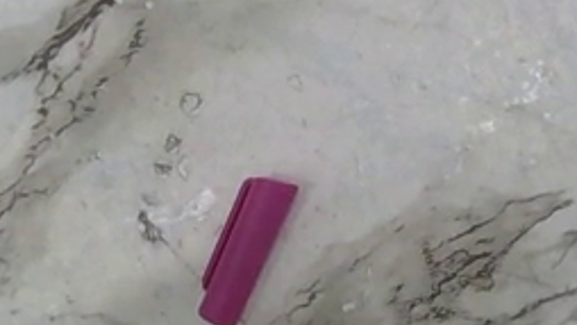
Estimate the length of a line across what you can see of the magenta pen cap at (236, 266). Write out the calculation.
Actual size ≈ 4.1 cm
Edges: (213, 323), (274, 178)
Apparent size = sqrt((274 - 213)^2 + (323 - 178)^2) = 157 px
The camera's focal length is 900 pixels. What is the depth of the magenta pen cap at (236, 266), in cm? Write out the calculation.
Distance from the camera = focal length * actual size / apparent size = 900 * 4.1 / 157 = 23.5 cm
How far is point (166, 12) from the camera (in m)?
0.24
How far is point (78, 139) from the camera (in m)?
0.24
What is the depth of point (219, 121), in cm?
23.8
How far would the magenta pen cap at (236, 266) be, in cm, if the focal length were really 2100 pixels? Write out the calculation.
Distance from the camera = focal length * actual size / apparent size = 2100 * 4.1 / 157 = 54.8 cm
